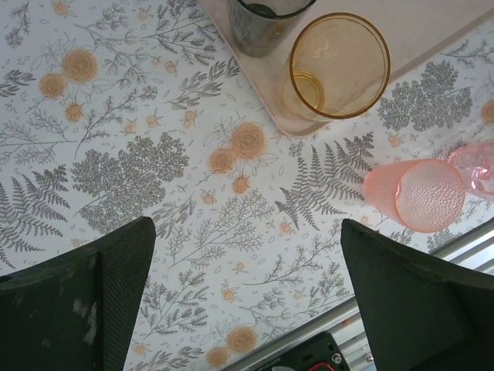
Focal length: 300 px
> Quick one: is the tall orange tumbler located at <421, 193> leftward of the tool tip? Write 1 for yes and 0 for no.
0
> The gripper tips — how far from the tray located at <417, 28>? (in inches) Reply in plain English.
Distance from the claw tips to the tray located at <417, 28> is estimated at 15.3 in.
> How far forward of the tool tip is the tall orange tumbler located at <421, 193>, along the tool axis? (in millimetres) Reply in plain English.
Projected onto the approach axis, the distance from the fingertips to the tall orange tumbler located at <421, 193> comes to 115 mm.
